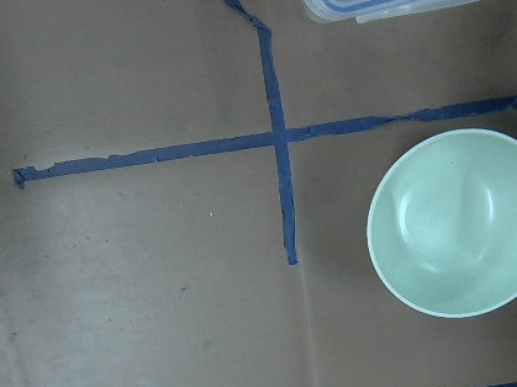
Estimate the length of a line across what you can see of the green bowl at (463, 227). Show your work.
True size ≈ 13.4 cm
Opposite edges: (463, 130), (463, 316)
Apparent size = 316 - 130 = 186 px
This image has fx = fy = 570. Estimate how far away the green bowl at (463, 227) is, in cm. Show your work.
Depth = focal length * true size / apparent size = 570 * 13.4 / 186 = 41.1 cm
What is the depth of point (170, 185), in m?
0.442
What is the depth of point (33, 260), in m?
0.455
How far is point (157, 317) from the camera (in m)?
0.471
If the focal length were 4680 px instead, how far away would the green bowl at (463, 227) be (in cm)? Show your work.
Depth = focal length * true size / apparent size = 4680 * 13.4 / 186 = 337.2 cm
